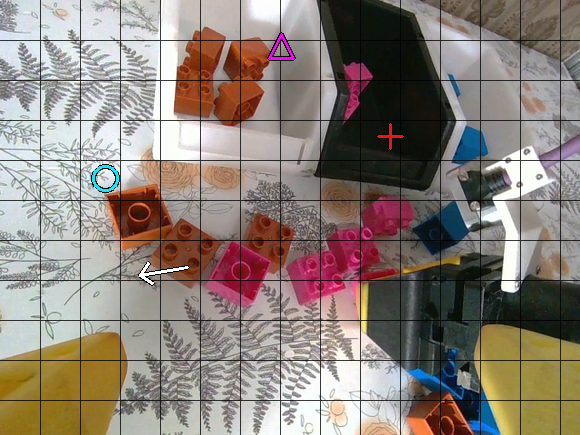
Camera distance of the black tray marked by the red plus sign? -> approximately 36.9 centimetres
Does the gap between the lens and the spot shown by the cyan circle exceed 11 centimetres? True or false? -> true
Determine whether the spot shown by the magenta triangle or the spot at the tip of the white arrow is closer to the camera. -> the spot at the tip of the white arrow
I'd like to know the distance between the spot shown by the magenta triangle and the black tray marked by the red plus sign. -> approximately 14.2 centimetres
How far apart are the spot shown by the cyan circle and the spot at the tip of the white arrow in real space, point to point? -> approximately 7.4 centimetres
